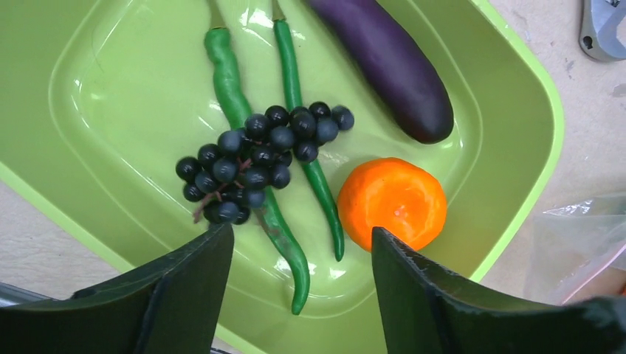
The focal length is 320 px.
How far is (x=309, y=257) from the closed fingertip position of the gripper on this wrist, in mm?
145

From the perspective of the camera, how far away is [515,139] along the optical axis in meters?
0.246

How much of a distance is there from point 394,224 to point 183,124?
190mm

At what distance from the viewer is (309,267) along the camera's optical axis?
0.937 feet

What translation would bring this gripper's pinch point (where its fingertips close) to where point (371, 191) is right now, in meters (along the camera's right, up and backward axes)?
(0.047, 0.015, -0.082)

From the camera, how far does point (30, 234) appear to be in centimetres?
26.3

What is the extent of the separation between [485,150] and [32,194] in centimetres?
32.8

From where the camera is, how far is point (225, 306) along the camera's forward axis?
0.226m

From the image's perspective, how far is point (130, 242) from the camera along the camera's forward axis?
0.212 metres

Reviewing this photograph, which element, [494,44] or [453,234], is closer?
[494,44]

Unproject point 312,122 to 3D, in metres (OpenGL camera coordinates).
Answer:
(-0.003, 0.041, -0.233)

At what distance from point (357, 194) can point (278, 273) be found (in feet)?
0.355

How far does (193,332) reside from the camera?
100 mm

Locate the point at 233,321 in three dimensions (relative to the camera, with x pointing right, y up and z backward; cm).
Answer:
(-5.7, -9.8, -21.6)

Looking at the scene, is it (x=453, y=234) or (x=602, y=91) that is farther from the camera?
(x=602, y=91)

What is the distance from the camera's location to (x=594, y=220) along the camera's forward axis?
0.317 m

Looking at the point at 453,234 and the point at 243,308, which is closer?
the point at 243,308

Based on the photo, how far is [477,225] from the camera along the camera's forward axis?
0.801ft

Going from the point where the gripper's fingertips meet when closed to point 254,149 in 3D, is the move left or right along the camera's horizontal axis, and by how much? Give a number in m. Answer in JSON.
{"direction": "left", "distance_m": 0.038}

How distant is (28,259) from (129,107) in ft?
0.506

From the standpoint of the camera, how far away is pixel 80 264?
26.9 centimetres

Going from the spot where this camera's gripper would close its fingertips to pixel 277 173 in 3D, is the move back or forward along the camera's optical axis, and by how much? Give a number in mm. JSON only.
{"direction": "forward", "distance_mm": 85}

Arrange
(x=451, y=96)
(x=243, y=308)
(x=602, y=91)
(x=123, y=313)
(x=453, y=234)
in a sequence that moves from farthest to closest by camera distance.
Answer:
(x=602, y=91)
(x=451, y=96)
(x=453, y=234)
(x=243, y=308)
(x=123, y=313)

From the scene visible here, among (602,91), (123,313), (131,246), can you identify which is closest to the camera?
(123,313)

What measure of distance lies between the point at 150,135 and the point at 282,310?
0.595ft

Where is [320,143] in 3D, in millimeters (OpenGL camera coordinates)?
(3, 27, -243)

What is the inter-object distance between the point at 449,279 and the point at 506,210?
179 mm
